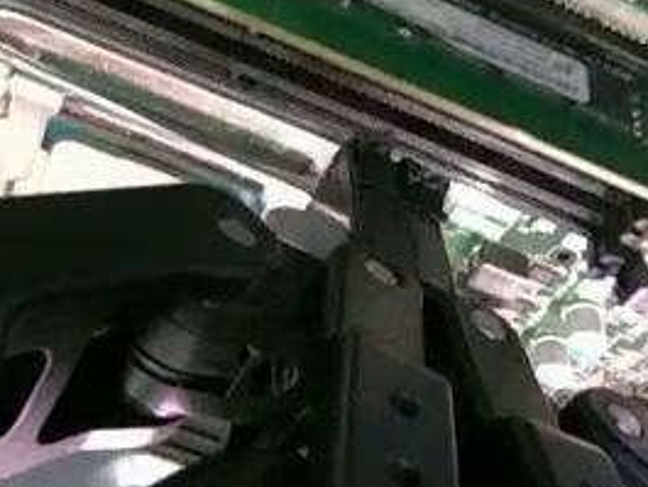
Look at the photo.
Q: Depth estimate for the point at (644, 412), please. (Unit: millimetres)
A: Approx. 125 millimetres.
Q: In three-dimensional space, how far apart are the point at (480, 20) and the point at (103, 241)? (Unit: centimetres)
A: Approx. 7 centimetres.
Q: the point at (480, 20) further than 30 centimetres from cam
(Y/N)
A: N.
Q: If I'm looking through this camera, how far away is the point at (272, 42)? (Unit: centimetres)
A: Approx. 16 centimetres.
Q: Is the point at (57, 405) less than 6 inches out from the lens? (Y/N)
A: Y.
